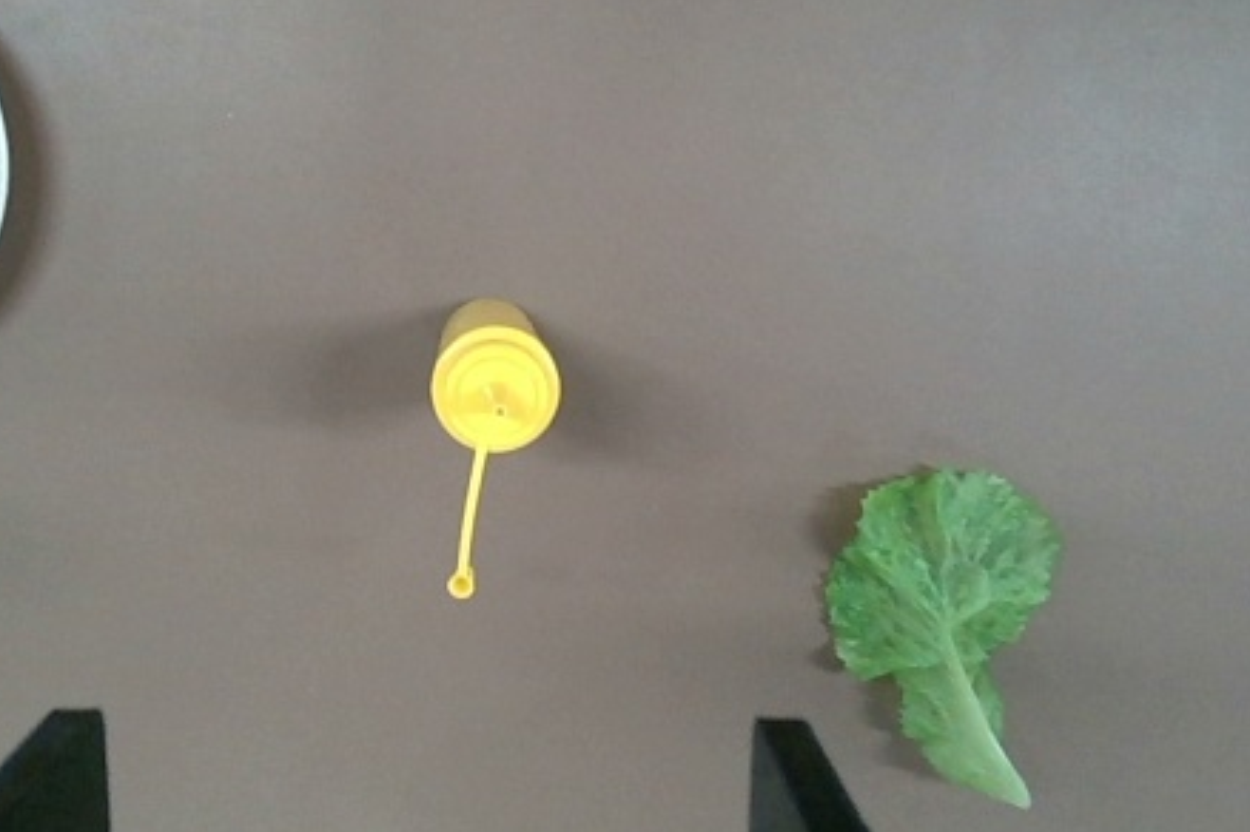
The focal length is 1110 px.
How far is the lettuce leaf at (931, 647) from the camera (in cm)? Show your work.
Physical size ~ 14.3 cm
Endpoints: (919, 749), (954, 472)
Apparent size = sqrt((954 - 919)**2 + (749 - 472)**2) = 279 px
Depth = focal length * physical size / apparent size = 1110 * 14.3 / 279 = 56.9 cm
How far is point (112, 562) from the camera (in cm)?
56.0
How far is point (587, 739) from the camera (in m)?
0.578
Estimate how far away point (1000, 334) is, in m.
0.555
